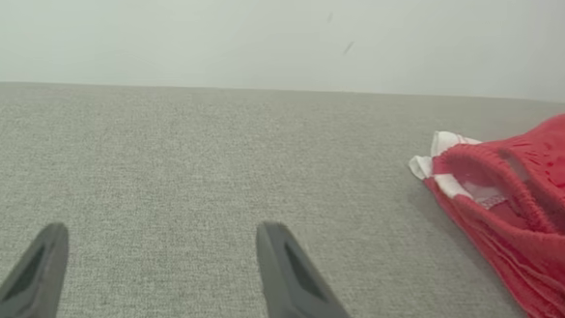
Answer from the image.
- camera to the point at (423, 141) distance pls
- 0.384m, roughly.
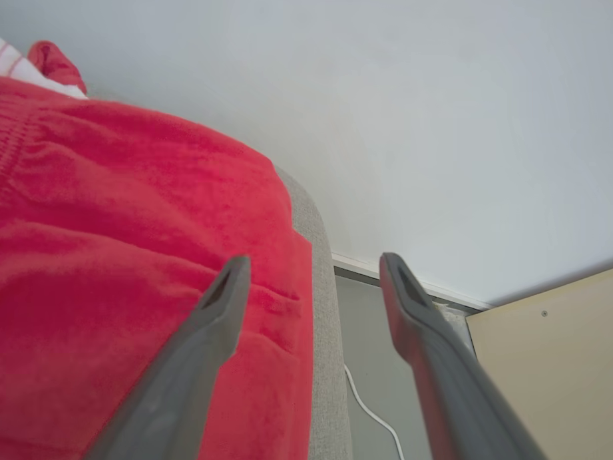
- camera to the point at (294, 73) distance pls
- 0.340m, roughly.
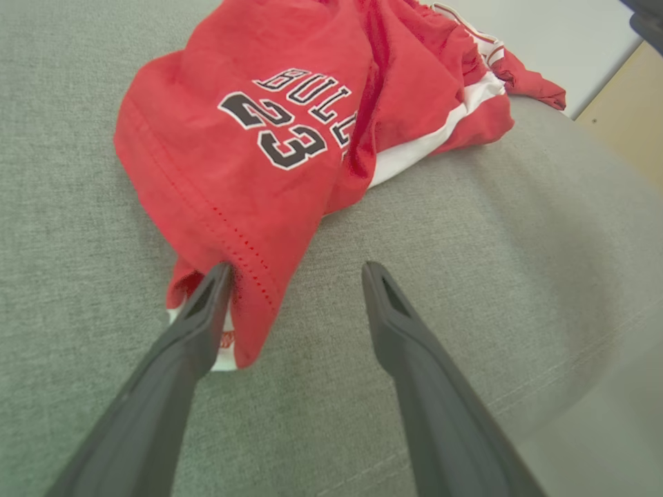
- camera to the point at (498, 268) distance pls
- 0.212m, roughly.
